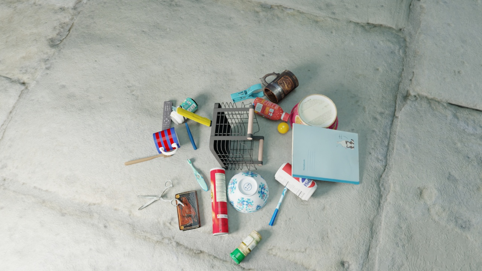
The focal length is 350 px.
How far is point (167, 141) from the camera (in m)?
1.156
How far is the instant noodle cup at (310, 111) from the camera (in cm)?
123.4
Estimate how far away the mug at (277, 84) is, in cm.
128.3
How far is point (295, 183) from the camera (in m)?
1.106
